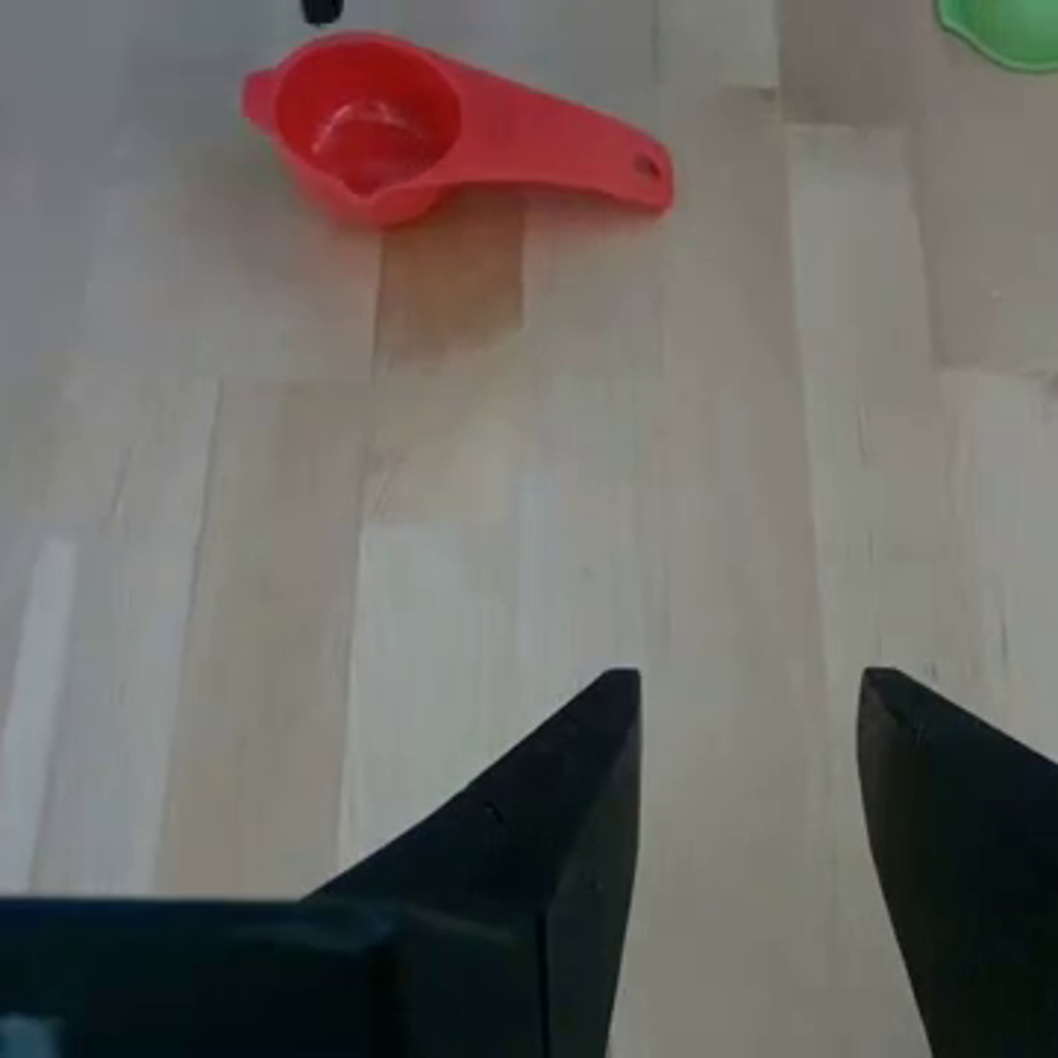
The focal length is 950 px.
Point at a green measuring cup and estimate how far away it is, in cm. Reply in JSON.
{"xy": [1033, 42], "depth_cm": 36.5}
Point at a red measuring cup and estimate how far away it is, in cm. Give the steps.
Position in the image: (398, 127)
Endpoints: (265, 129), (639, 129)
Span in the image = 639 − 265 = 374 px
True span ≈ 12.2 cm
Depth = focal length × true span ÷ span in the image = 950 × 12.2 ÷ 374 = 31.0 cm
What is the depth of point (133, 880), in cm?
25.5
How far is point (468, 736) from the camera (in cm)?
27.5
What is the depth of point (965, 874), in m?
0.076
